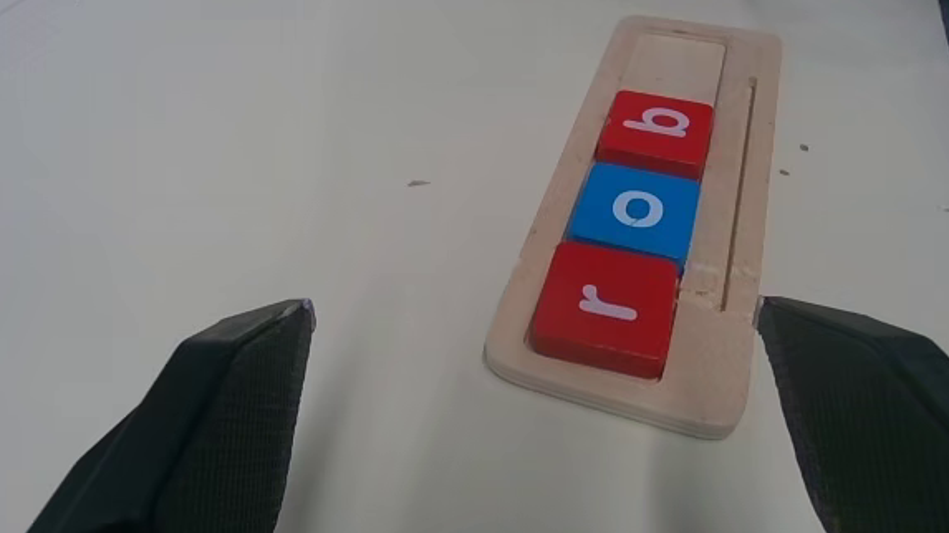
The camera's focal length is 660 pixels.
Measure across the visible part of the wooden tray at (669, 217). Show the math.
True size ≈ 6.5 cm
Edge pixels: (549, 184), (763, 244)
Size in the image = √((763 − 549)² + (244 − 184)²) = 222 px
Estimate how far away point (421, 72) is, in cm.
26.0
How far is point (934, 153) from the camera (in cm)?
21.5
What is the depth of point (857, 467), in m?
0.078
